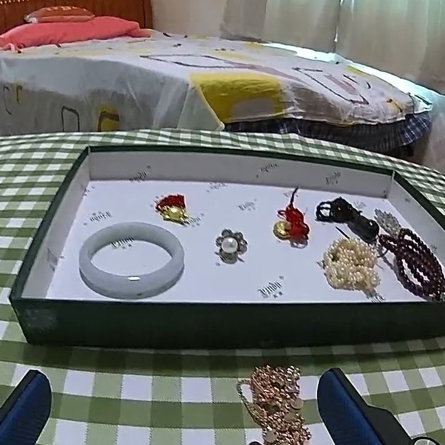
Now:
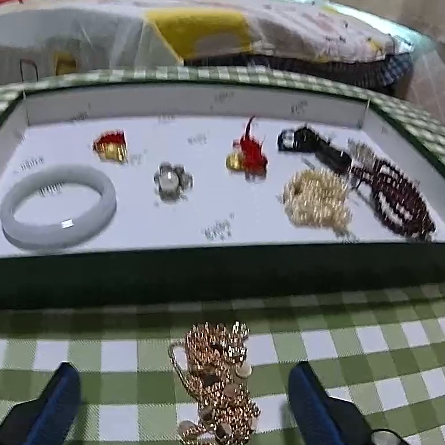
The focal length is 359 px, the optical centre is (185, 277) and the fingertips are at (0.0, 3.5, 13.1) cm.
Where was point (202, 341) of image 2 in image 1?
[265, 379]
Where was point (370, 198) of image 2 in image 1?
[395, 264]
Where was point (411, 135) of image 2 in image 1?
[430, 203]
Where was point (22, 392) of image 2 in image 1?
[111, 417]
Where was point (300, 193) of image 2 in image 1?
[337, 260]
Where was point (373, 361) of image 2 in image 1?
[397, 398]
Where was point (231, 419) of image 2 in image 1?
[290, 440]
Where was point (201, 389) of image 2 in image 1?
[265, 417]
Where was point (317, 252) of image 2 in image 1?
[352, 310]
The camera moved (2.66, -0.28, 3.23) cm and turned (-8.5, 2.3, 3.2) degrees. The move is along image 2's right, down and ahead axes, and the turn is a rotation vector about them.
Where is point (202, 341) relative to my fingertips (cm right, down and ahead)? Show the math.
Same point in image 1: (265, 379)
Lens distortion: too large to triangulate
Depth ≈ 13.9 cm
Right of the camera = (x - centre x) · depth / focal length = (202 - 185) · 13.9 / 359 = 0.7 cm
Down from the camera = (y - centre y) · depth / focal length = (341 - 277) · 13.9 / 359 = 2.5 cm
From the fingertips = (right, down, depth) - fingertips = (0.7, 2.5, 13.9) - (0.0, 3.5, 13.1) = (0.7, -1.0, 0.8) cm
Between the fingers? maybe
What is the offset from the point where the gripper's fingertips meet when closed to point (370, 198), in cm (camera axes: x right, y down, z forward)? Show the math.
Same point in image 1: (395, 264)
Lens distortion: too large to triangulate
Depth ≈ 22.1 cm
Right of the camera ≈ 12.8 cm
Down from the camera ≈ -5.5 cm
From the fingertips = (right, down, depth) - fingertips = (12.8, -5.5, 22.1) - (0.0, 3.5, 13.1) = (12.8, -9.0, 9.0) cm
Between the fingers? no
